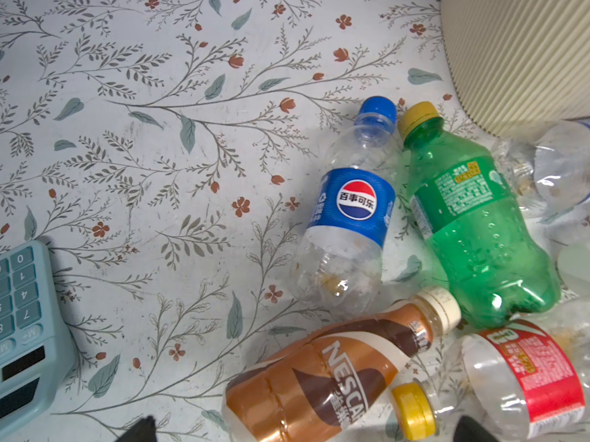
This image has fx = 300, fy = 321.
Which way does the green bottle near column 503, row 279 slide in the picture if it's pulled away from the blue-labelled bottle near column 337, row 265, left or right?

right

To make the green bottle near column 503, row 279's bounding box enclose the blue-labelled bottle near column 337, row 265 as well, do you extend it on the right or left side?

left

